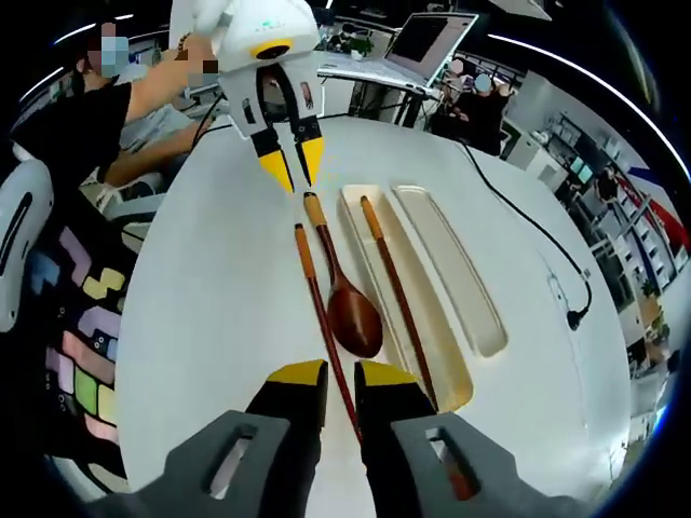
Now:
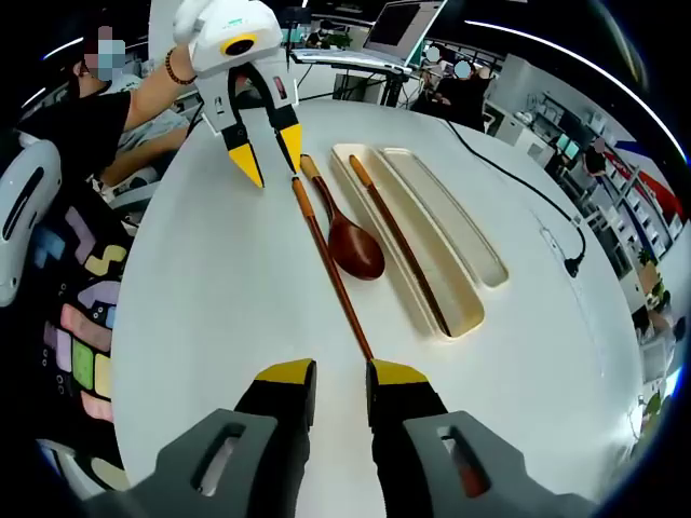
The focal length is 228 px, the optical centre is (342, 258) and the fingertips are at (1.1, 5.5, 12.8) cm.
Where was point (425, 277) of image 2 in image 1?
[422, 350]
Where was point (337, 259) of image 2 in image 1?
[334, 331]
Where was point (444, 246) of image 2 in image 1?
[443, 315]
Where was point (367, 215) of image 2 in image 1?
[368, 276]
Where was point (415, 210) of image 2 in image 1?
[420, 270]
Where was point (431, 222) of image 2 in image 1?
[434, 284]
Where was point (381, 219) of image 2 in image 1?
[386, 280]
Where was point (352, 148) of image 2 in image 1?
[363, 189]
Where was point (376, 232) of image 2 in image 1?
[376, 299]
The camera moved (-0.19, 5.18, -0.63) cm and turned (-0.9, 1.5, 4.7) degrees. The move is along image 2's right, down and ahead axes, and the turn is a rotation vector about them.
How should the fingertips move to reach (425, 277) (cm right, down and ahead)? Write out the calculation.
Same point in image 1: (422, 350)
Lens distortion: too large to triangulate
Depth ≈ 18.3 cm
Right of the camera ≈ 7.1 cm
Down from the camera ≈ 1.7 cm
From the fingertips = (right, down, depth) − fingertips = (7.1, 1.7, 18.3) − (1.1, 5.5, 12.8) = (6.0, -3.8, 5.5) cm
Between the fingers? no
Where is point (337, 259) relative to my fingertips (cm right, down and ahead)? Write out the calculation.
Same point in image 1: (334, 331)
Lens distortion: small
Without the rotation = (334, 331) rotated by (0.9, -1.5, -4.7) degrees = (334, 328)
Shift in y = 328 − 259 = 69 px
Pixels from centre = 328 − 258 = 70 px
Depth = (focal length × move down − pixels from centre × move ahead) ÷ shift = (228 × 5.18 − 70 × (-0.63)) ÷ 69 = (1181.04 − (-44.1)) ÷ 69 = 1225.14 ÷ 69 = 17.8 cm
Right of the camera = (x − centre x) × depth ÷ focal length = (337 − 342) × 17.8 ÷ 228 = -0.4 cm
Down from the camera = (y − centre y) × depth ÷ focal length = (259 − 258) × 17.8 ÷ 228 = 0.1 cm
From the fingertips = (right, down, depth) − fingertips = (-0.4, 0.1, 17.8) − (1.1, 5.5, 12.8) = (-1.5, -5.4, 5.0) cm
Between the fingers? no
